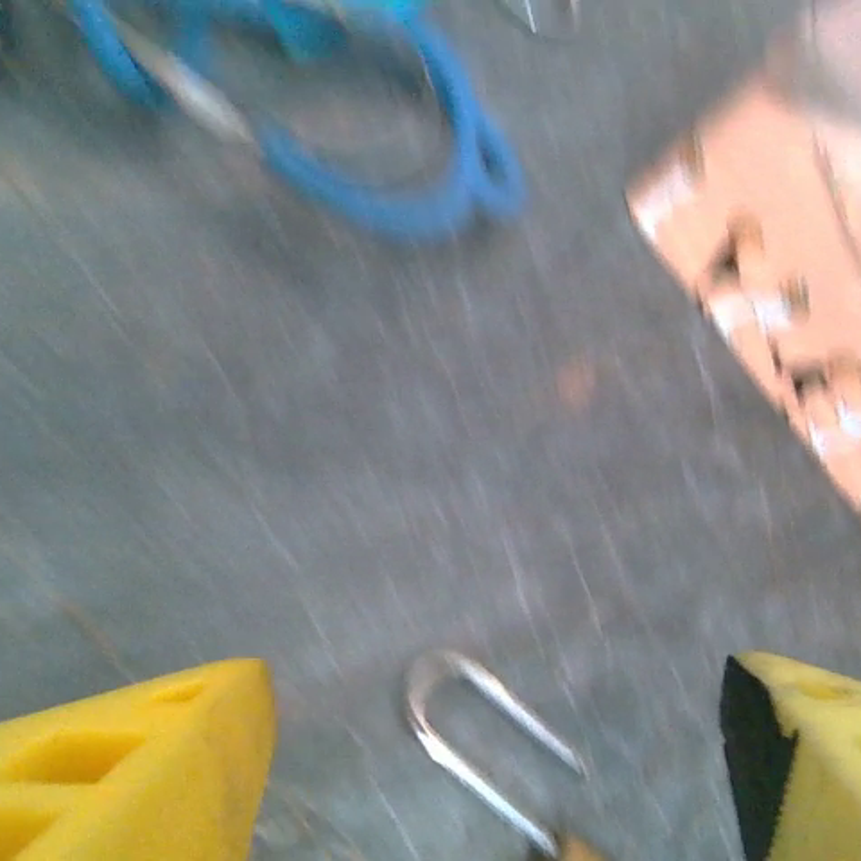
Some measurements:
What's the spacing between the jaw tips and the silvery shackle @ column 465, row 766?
4 inches.
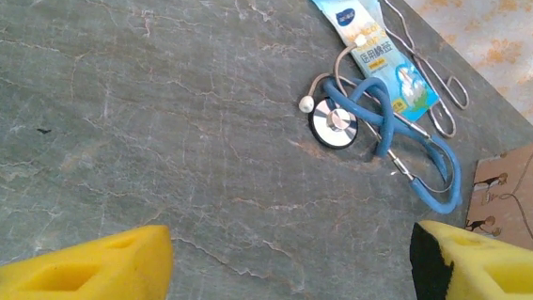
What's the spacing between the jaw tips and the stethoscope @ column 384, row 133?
9 inches.
